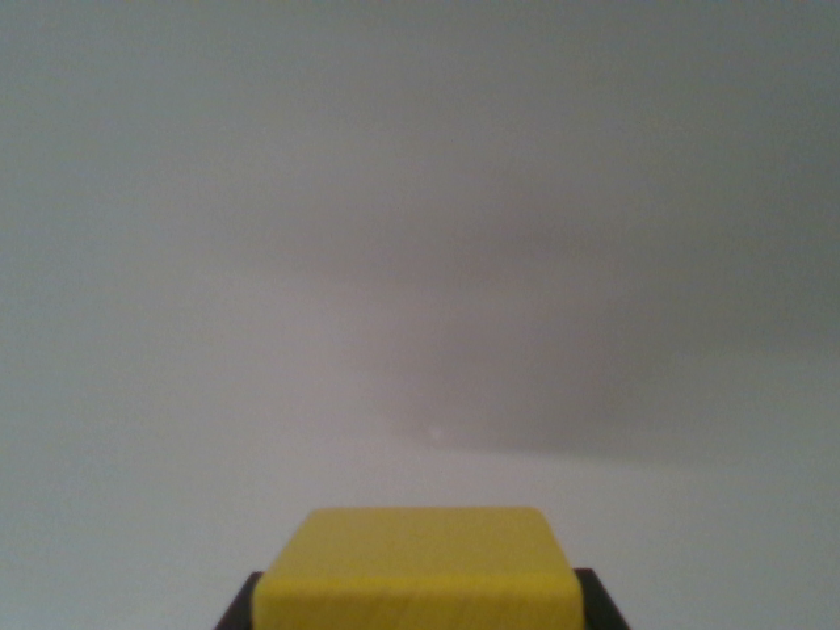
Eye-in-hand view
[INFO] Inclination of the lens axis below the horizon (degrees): 87
